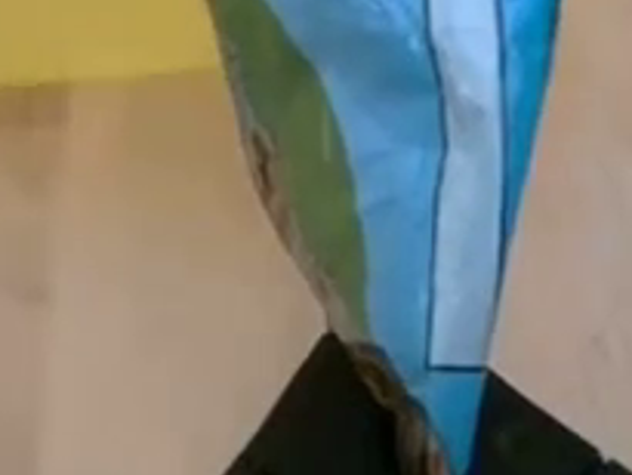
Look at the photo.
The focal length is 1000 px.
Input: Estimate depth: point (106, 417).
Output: 18.8 centimeters
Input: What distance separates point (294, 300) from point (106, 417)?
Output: 4.2 centimeters
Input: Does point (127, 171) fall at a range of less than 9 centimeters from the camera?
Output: no
